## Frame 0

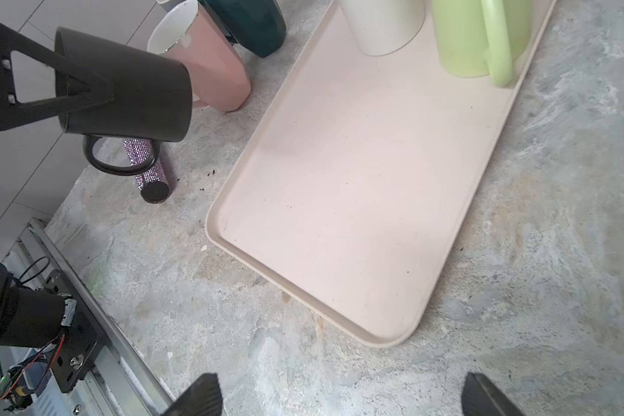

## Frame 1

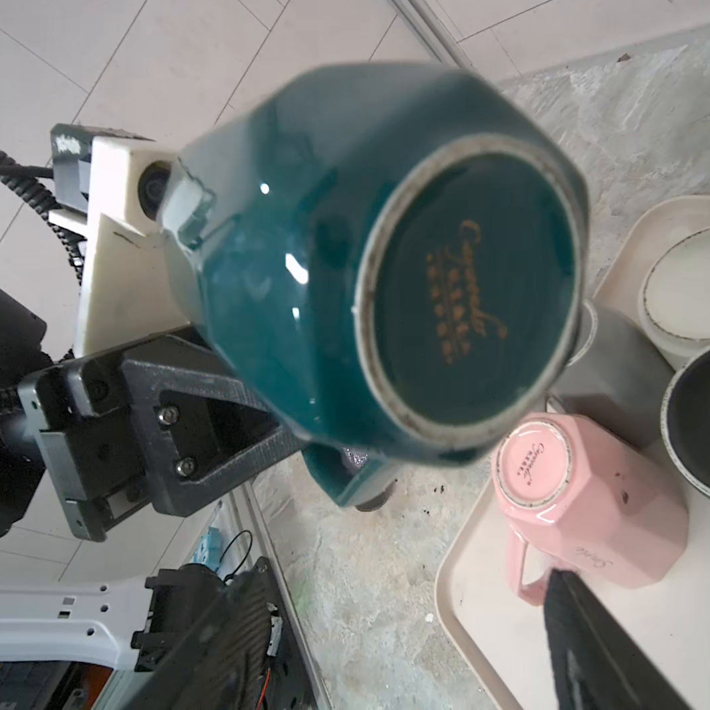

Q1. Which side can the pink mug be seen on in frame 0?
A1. Left

